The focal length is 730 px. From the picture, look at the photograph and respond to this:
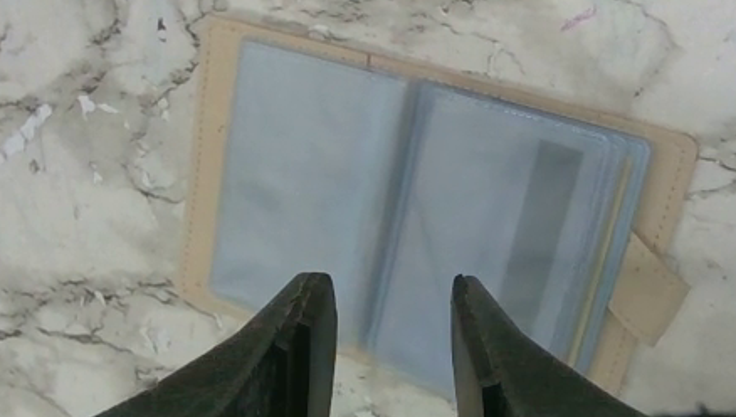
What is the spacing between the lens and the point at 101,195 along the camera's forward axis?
28.7cm

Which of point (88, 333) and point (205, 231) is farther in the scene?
point (88, 333)

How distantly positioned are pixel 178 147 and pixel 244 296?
0.195 ft

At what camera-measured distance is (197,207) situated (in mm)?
269

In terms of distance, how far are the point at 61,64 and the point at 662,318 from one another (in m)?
0.23

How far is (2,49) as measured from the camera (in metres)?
0.29

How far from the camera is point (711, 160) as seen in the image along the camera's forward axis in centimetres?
19.9

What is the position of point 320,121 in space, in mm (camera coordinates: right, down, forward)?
(-15, -27, 229)

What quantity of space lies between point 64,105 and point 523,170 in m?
0.18

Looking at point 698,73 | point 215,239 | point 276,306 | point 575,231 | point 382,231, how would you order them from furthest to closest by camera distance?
point 215,239 > point 382,231 > point 575,231 > point 698,73 > point 276,306

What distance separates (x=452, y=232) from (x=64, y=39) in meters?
0.16

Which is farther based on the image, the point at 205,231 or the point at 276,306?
the point at 205,231

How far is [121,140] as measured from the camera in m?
0.28

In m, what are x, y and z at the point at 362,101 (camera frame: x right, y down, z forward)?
(-0.001, -0.032, 0.222)

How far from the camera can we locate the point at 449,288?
0.784 ft

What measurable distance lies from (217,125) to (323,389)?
0.14m

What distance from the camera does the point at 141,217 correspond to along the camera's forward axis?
28.2cm

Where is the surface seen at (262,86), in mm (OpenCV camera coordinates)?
(-33, -39, 234)

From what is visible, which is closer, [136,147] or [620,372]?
[620,372]

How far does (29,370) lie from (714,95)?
293 mm

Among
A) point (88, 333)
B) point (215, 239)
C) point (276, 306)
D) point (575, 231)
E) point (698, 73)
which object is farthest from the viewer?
point (88, 333)

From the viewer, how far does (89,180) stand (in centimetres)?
28.8

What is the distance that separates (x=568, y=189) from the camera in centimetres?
20.4
